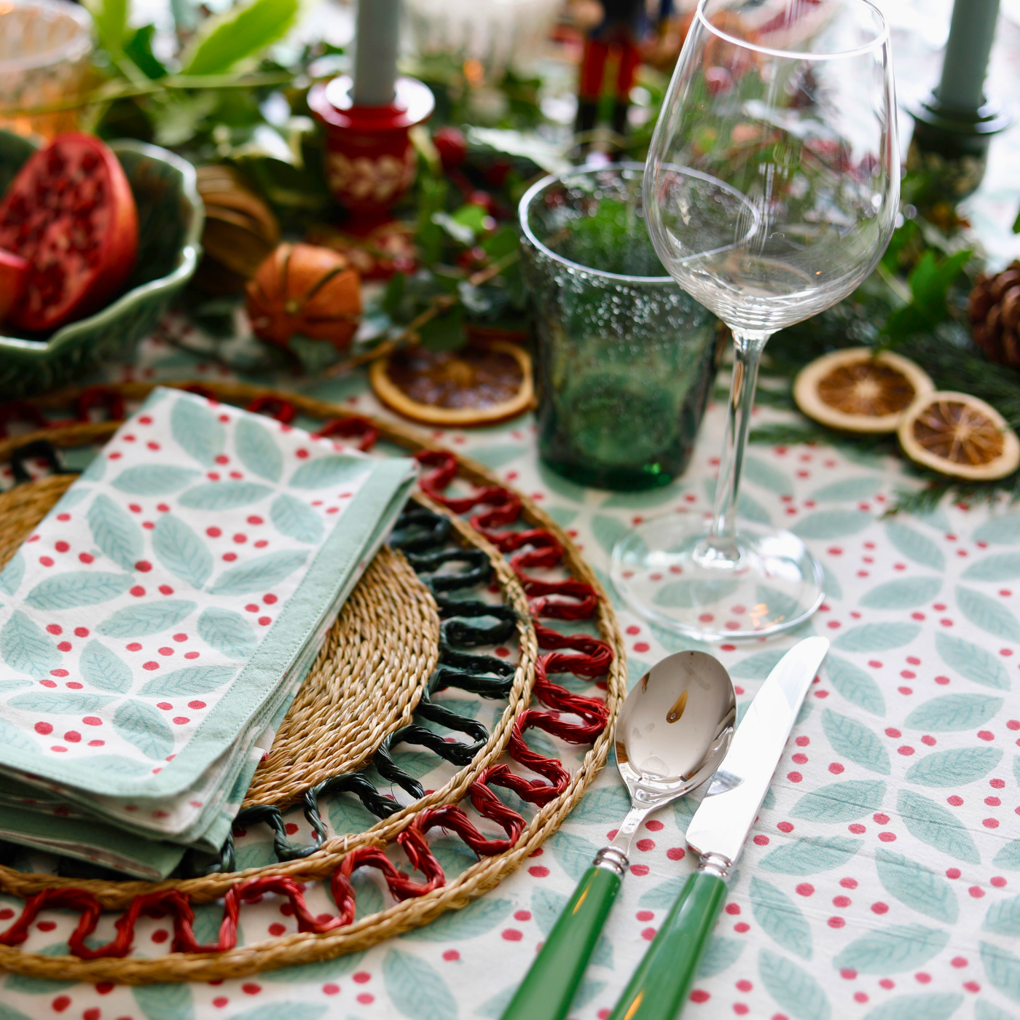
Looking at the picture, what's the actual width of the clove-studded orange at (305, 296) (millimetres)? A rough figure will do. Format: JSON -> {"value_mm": 44}
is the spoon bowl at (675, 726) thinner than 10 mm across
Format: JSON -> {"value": false}
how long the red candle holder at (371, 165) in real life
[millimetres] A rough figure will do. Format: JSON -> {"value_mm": 84}
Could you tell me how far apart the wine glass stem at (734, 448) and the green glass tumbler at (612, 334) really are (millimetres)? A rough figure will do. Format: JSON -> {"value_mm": 65}
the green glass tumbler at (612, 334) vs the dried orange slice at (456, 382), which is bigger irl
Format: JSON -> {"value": "green glass tumbler"}
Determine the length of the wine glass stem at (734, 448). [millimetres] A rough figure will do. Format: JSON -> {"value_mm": 80}
